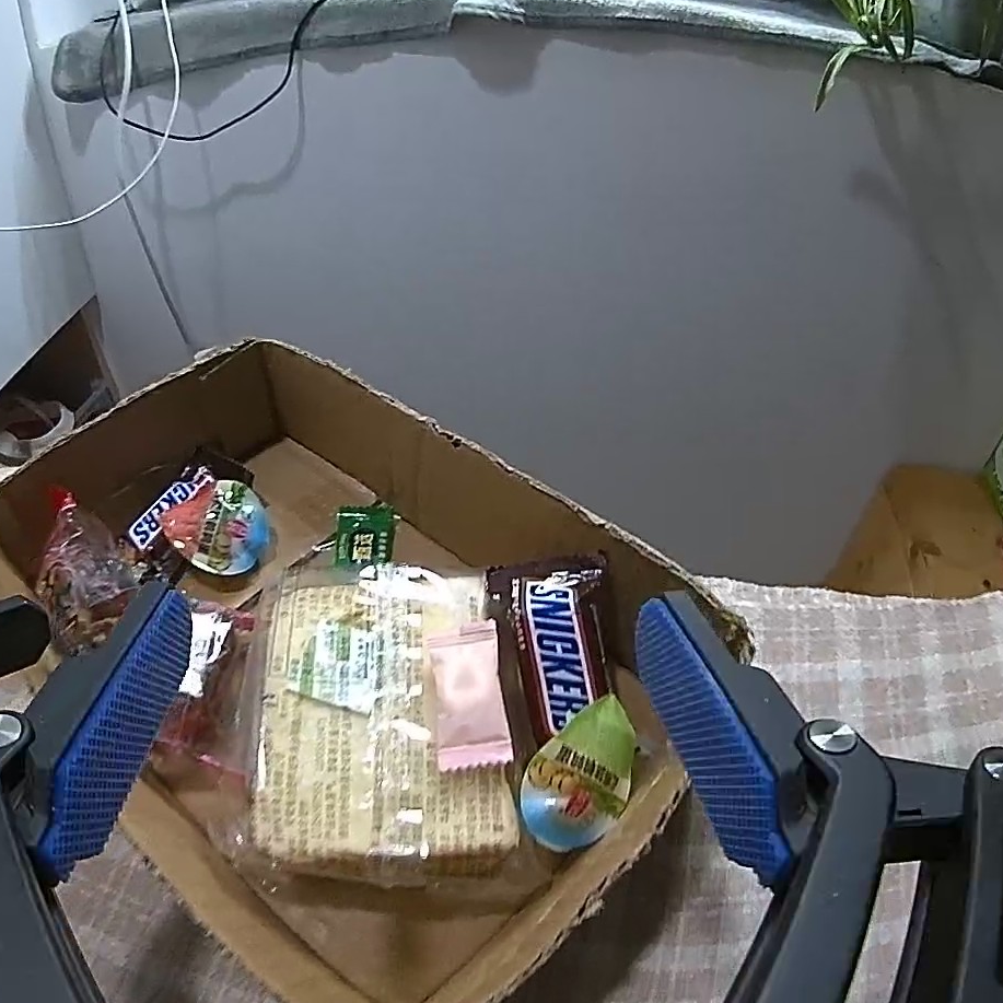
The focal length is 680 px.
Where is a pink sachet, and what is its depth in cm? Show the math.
Location: (468, 695)
Opposite edges: (434, 701), (502, 692)
Apparent span = sqrt((502 - 434)^2 + (701 - 692)^2) = 69 px
Actual span ≈ 2.1 cm
Distance = focal length * actual span / apparent span = 680 * 2.1 / 69 = 20.7 cm
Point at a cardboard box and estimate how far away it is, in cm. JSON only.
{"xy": [493, 481], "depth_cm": 24.7}
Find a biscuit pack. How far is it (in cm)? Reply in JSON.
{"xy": [373, 744], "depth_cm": 18.5}
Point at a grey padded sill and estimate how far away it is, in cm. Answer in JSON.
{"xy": [296, 16], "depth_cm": 49.3}
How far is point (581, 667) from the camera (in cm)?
19.6
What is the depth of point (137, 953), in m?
0.159
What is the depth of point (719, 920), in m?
0.158
